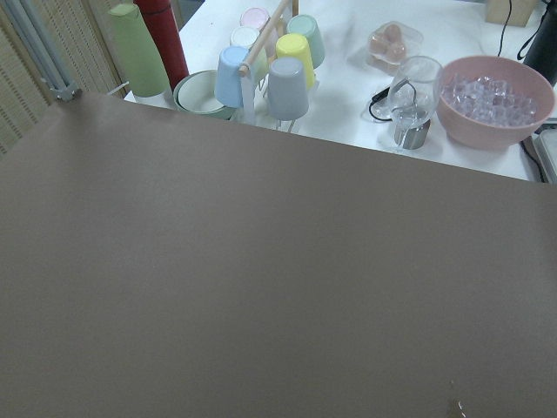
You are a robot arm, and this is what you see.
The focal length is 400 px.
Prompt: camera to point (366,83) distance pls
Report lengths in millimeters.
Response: 880 mm

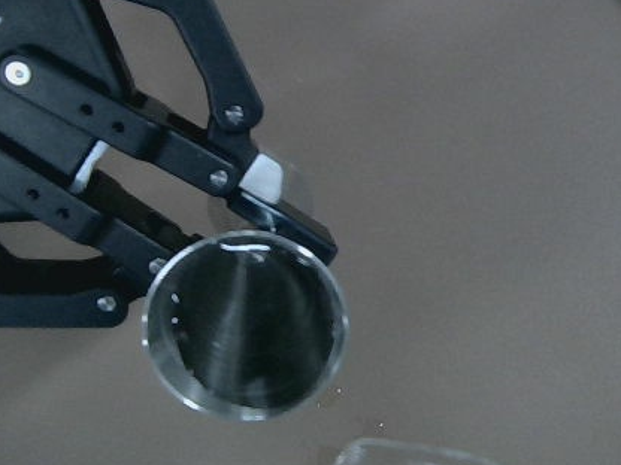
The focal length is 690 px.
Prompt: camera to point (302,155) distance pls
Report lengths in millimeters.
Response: 369 mm

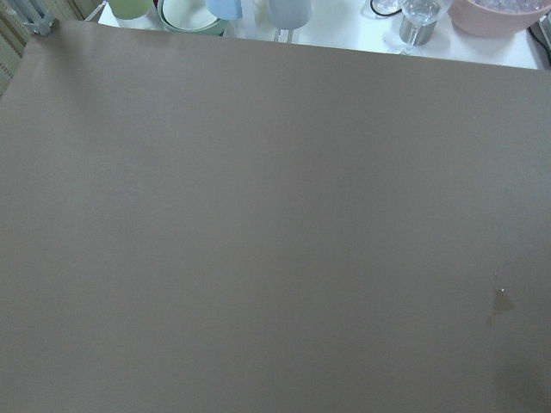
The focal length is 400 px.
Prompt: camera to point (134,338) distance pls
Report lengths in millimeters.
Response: 460 mm

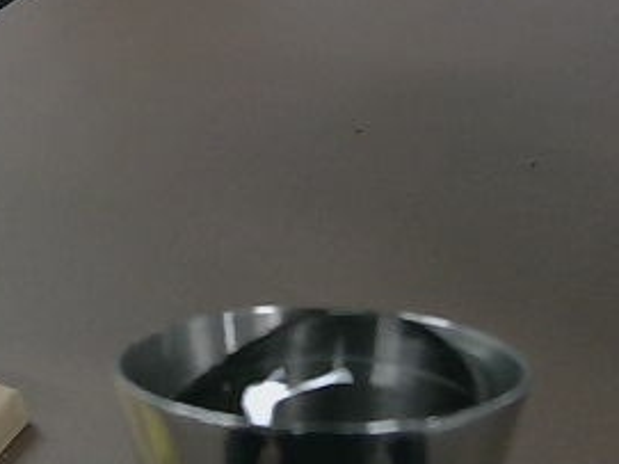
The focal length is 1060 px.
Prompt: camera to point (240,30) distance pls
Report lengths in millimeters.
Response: 682 mm

